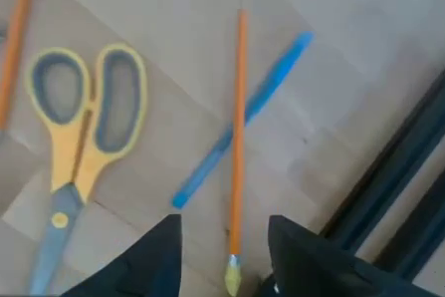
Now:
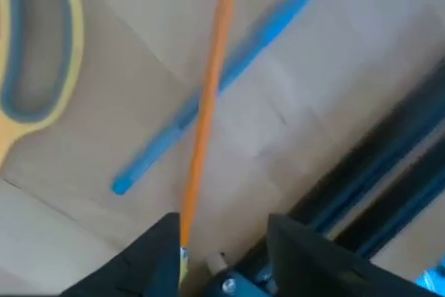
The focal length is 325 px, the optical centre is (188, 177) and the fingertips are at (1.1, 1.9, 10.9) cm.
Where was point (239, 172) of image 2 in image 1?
[275, 187]
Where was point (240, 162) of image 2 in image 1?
[276, 179]
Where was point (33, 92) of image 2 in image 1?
[115, 132]
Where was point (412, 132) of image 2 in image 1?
[424, 137]
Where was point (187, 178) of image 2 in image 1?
[231, 193]
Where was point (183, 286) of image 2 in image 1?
[240, 292]
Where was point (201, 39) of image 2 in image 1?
[227, 86]
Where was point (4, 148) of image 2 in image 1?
[95, 172]
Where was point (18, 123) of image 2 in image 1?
[105, 153]
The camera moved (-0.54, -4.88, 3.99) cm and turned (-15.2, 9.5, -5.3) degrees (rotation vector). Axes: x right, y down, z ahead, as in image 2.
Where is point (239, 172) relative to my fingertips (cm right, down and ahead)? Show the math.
In image 1: (275, 187)
Lens distortion: small
Corrected for the turn = (275, 187) rotated by (15.2, -9.5, 5.3) degrees = (223, 106)
Shift in y = 106 - 172 = -66 px
Pixels from centre = 106 - 177 = -71 px
Depth = (focal length · move down - pixels from centre · move ahead) / shift = (325 · (-4.88) - (-71) · 3.99) / (-66) = (-1586 - (-283.29)) / (-66) = -1302.71 / (-66) = 19.7 cm
Right of the camera = (x - centre x) · depth / focal length = (239 - 188) · 19.7 / 325 = 3.1 cm
Down from the camera = (y - centre y) · depth / focal length = (172 - 177) · 19.7 / 325 = -0.3 cm
Offset = (right, down, depth) - fingertips = (3.1, -0.3, 19.7) - (1.1, 1.9, 10.9) = (2.0, -2.2, 8.8) cm
Would closing now pinch that exact spot? no
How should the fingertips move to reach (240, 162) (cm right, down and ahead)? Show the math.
In image 1: (276, 179)
Lens distortion: small
Corrected for the turn = (276, 179) rotated by (15.2, -9.5, 5.3) degrees = (225, 98)
Shift in y = 98 - 162 = -64 px
Pixels from centre = 98 - 177 = -79 px
Depth = (focal length · move down - pixels from centre · move ahead) / shift = (325 · (-4.88) - (-79) · 3.99) / (-64) = (-1586 - (-315.21)) / (-64) = -1270.79 / (-64) = 19.9 cm
Right of the camera = (x - centre x) · depth / focal length = (240 - 188) · 19.9 / 325 = 3.2 cm
Down from the camera = (y - centre y) · depth / focal length = (162 - 177) · 19.9 / 325 = -0.9 cm
Offset = (right, down, depth) - fingertips = (3.2, -0.9, 19.9) - (1.1, 1.9, 10.9) = (2.1, -2.8, 9.0) cm
Would closing now pinch that exact spot? no
